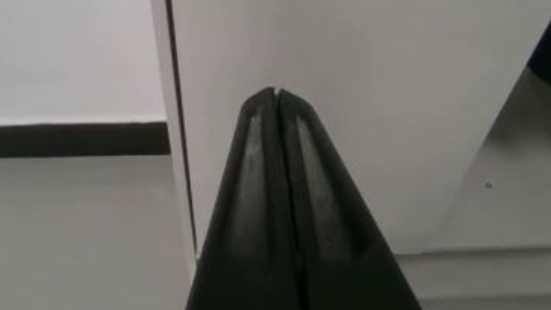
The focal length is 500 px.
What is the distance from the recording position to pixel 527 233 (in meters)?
0.545

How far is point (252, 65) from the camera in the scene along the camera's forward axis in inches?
11.94

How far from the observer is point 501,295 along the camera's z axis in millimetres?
624

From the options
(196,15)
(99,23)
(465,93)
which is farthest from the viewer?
(99,23)

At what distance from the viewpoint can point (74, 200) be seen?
0.670 m

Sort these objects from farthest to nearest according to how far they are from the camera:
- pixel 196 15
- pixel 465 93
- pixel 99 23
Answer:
pixel 99 23 → pixel 465 93 → pixel 196 15

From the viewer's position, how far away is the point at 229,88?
315 millimetres

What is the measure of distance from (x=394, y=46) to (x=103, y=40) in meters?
0.396

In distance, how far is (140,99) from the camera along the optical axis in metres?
0.651

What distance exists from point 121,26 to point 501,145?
473mm

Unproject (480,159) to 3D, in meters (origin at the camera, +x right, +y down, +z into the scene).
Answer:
(0.236, 0.004, 0.603)

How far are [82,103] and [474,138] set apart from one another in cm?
49.0

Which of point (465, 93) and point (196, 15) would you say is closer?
point (196, 15)

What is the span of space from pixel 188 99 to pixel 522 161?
45.0 centimetres

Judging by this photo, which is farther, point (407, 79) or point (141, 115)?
point (141, 115)

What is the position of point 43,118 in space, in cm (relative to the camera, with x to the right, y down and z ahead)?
(-32.2, -5.0, 65.8)

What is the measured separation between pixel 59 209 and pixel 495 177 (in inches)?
21.58

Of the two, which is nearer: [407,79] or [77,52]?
[407,79]

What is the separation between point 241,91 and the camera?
317 mm

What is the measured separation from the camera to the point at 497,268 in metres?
0.629

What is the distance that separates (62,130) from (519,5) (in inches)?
22.90

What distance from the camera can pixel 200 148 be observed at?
0.354 metres

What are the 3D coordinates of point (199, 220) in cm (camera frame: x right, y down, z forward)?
(-6.7, 5.4, 42.2)
